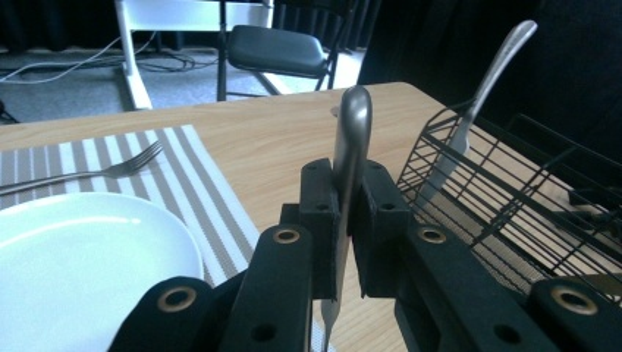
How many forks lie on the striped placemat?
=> There is one fork on the placemat.
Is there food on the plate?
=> No, the plate is empty.
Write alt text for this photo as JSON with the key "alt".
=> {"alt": "A black gripper holds a metal utensil over a wooden table, with a white plate and fork on a striped placemat to the left and a black wire basket to the right."}
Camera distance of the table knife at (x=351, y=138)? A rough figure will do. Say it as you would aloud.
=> Eight centimetres.
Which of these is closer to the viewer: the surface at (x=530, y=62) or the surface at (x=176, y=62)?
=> The surface at (x=530, y=62).
